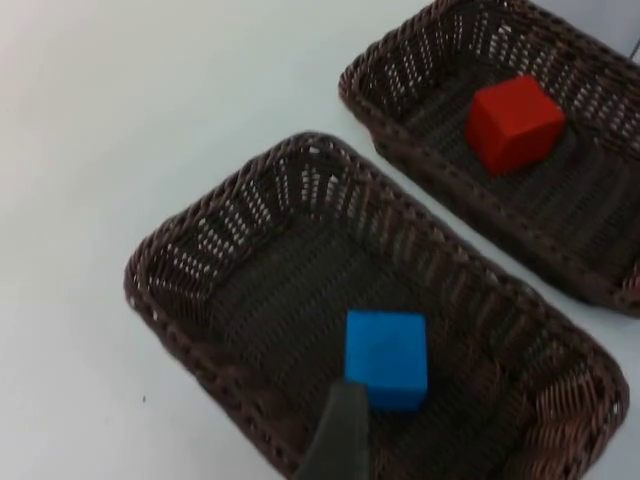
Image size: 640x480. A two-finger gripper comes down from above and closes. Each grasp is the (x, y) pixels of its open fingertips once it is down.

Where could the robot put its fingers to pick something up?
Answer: [[457, 118], [561, 142]]

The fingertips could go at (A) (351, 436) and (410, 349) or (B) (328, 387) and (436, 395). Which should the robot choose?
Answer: B

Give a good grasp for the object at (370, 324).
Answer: [[327, 364], [435, 367]]

